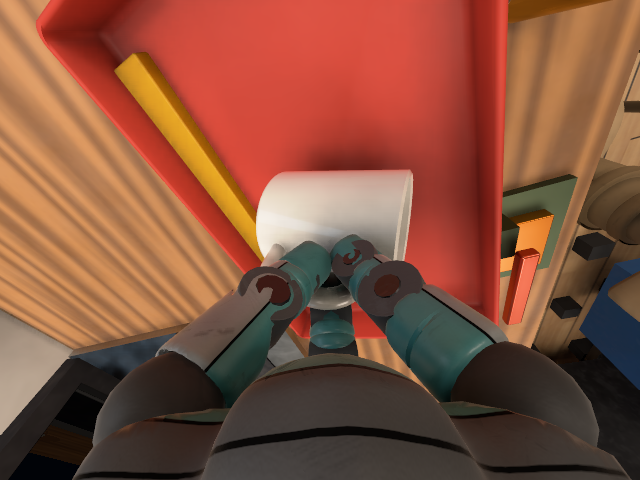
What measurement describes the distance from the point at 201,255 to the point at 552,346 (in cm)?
285.3

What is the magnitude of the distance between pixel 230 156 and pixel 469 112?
0.21 meters

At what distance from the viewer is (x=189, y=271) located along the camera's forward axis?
39.9 centimetres

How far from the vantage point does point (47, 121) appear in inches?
10.33

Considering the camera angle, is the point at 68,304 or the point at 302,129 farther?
the point at 68,304

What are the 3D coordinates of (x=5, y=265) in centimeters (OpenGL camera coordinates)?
(-52.0, -4.2, -38.9)

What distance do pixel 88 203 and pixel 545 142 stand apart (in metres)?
0.59

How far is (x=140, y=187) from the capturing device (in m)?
0.31

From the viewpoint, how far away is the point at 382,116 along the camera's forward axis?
0.18 meters

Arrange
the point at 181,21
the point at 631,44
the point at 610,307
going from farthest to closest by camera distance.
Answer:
the point at 610,307
the point at 631,44
the point at 181,21

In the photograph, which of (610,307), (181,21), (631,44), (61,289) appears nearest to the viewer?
(181,21)

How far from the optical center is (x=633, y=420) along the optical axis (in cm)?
149.3

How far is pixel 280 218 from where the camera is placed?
0.15 meters

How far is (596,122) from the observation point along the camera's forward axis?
0.873ft

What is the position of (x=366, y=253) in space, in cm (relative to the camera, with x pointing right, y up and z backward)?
(2.0, -0.6, -9.9)

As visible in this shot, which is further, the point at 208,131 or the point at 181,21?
the point at 208,131

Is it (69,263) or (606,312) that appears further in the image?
(606,312)

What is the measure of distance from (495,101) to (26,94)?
428 millimetres

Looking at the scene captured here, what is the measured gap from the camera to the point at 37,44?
224mm

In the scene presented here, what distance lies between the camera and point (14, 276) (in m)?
0.40

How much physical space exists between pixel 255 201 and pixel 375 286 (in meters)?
0.21

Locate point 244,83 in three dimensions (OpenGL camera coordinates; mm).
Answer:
(-61, 126, -189)

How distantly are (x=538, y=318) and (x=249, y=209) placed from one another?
602mm
